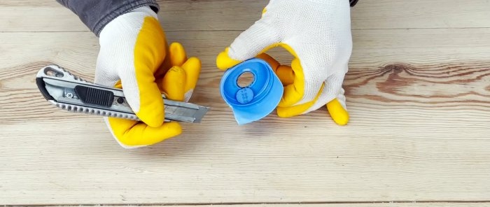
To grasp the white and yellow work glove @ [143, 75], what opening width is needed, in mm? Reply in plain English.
From the image, the width of the white and yellow work glove @ [143, 75] is estimated at 111 mm.
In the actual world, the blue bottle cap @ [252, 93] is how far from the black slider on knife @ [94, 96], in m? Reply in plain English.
distance from the blue bottle cap @ [252, 93] to the black slider on knife @ [94, 96] is roughly 0.169 m
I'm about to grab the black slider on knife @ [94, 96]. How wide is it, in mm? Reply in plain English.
The width across the black slider on knife @ [94, 96] works out to 16 mm.
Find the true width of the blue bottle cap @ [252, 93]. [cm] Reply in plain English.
In reality, the blue bottle cap @ [252, 93] is 6.6 cm wide.
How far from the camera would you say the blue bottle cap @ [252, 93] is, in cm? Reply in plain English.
Looking through the camera, the blue bottle cap @ [252, 93] is about 76.4 cm away.
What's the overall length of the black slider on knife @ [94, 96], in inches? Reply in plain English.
The longest measurement of the black slider on knife @ [94, 96] is around 1.6 in.
